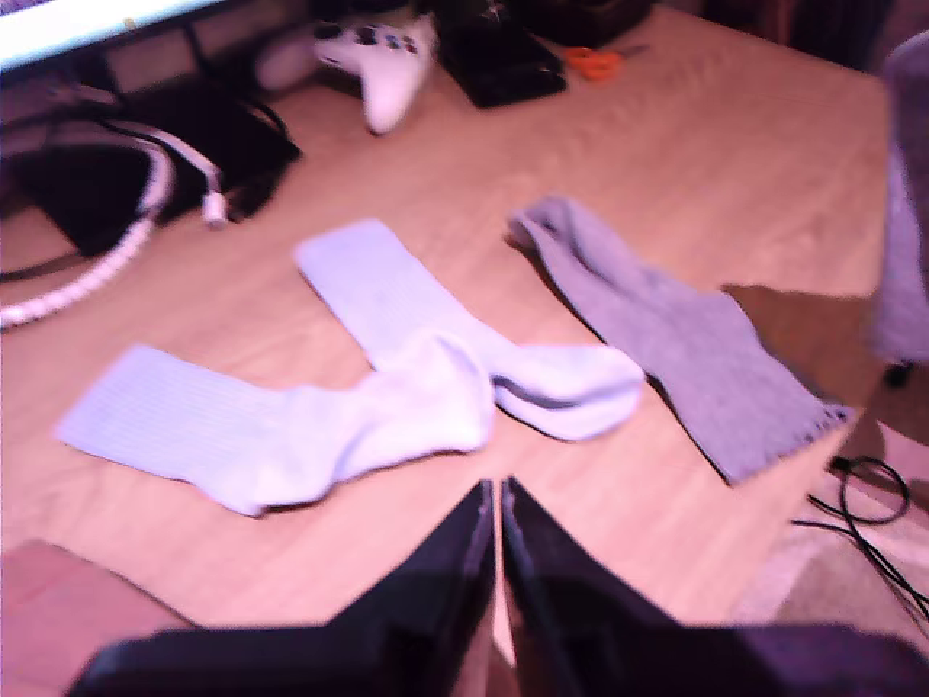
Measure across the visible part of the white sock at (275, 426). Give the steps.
Physical size ≈ 25.5 cm
Endpoints: (58, 436), (490, 418)
Size in pixels = √((490 - 58)² + (436 - 418)²) = 432 px
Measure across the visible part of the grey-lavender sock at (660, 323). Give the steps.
Physical size ≈ 23.9 cm
Endpoints: (534, 205), (794, 449)
Size in pixels = √((794 - 534)² + (449 - 205)²) = 357 px
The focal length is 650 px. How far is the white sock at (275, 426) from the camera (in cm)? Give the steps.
Depth = focal length × physical size / size in pixels = 650 × 25.5 / 432 = 38.4 cm
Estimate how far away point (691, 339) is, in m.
0.425
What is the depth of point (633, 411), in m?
0.396
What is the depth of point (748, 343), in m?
0.432
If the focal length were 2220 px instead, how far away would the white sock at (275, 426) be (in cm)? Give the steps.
Depth = focal length × physical size / size in pixels = 2220 × 25.5 / 432 = 131.0 cm
